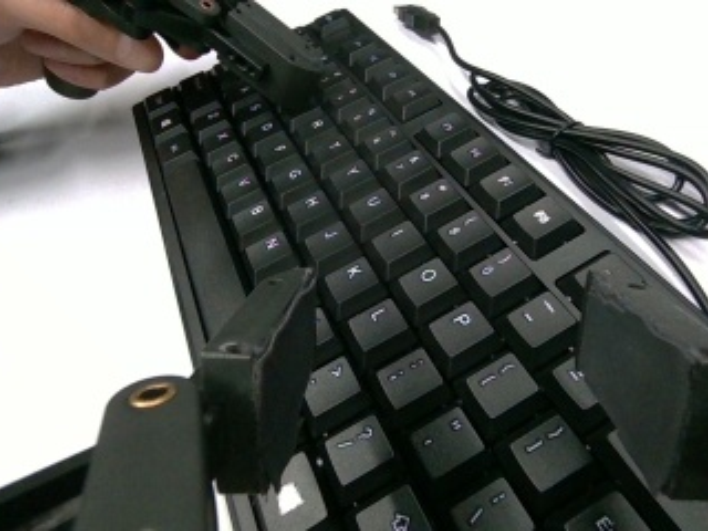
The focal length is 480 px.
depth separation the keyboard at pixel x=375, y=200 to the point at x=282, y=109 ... 53 mm
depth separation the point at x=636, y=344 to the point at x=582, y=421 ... 37 mm
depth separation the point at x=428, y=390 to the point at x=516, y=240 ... 24 mm
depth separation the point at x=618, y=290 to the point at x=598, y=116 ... 120 mm
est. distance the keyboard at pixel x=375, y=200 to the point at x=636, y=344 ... 109 mm
